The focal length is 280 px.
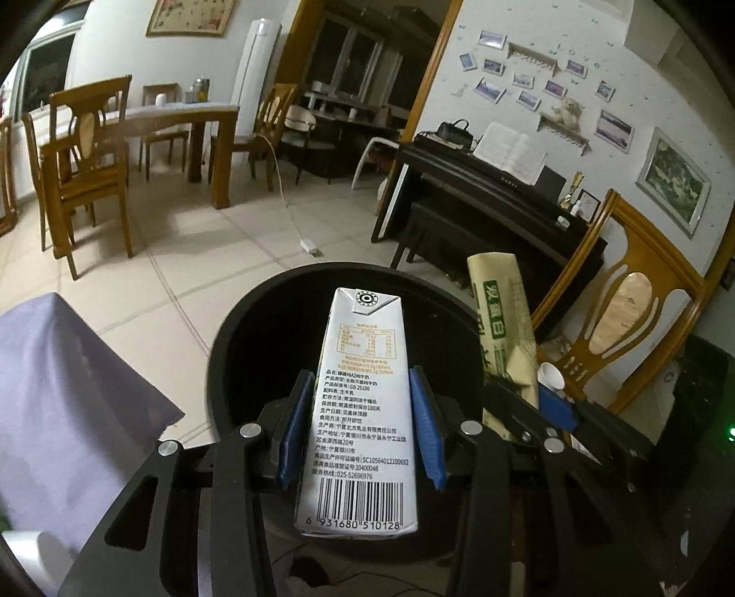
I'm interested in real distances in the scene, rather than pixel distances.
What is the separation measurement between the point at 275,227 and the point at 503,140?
62.63 inches

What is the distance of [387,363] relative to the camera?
0.388ft

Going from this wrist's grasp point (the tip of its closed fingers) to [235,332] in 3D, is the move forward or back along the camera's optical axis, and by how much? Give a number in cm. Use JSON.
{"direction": "forward", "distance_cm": 6.2}

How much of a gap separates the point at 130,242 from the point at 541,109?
8.686 feet

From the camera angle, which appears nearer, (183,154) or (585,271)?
(585,271)

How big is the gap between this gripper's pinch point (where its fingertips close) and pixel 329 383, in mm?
28

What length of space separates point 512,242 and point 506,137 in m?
0.667

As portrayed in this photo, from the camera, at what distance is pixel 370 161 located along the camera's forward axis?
9.188 ft

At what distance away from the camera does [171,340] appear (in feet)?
3.120

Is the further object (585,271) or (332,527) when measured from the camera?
(585,271)

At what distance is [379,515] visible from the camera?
72 millimetres

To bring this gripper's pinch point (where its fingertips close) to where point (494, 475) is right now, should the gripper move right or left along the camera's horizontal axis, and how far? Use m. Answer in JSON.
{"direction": "right", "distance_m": 0.035}

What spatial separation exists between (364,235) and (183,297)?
4.496 feet

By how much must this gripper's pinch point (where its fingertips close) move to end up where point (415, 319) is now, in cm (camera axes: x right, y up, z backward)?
(6.0, 2.1, -18.6)

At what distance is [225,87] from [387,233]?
8.741 ft

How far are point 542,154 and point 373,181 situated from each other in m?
2.267

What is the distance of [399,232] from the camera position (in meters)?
2.122

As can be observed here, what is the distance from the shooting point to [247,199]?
2.053m

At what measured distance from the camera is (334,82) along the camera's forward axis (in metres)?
3.277

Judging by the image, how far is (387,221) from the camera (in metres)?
2.038

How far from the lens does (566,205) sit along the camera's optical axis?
1.212 metres

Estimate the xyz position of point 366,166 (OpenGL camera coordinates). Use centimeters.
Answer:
(6.5, 171.6, -315.7)

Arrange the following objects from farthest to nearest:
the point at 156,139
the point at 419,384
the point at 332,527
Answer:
the point at 156,139 > the point at 419,384 > the point at 332,527

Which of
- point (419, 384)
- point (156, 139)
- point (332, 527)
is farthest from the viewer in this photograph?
point (156, 139)

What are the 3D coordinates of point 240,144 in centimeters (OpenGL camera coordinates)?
(-98.8, 132.3, -189.1)

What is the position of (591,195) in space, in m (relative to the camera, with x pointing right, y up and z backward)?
(1.326, 0.645, -1.138)

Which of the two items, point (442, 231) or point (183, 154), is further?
point (183, 154)
